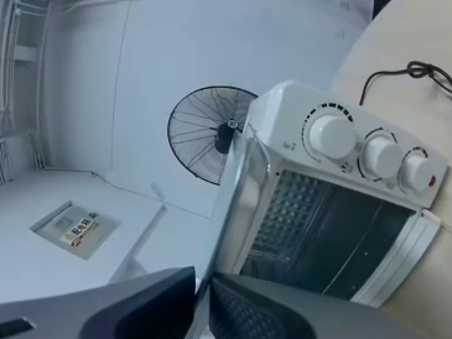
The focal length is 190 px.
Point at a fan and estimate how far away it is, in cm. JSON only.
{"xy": [203, 133], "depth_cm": 115.1}
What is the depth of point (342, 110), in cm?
14.0
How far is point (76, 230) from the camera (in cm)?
122.2
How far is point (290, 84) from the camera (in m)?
0.143
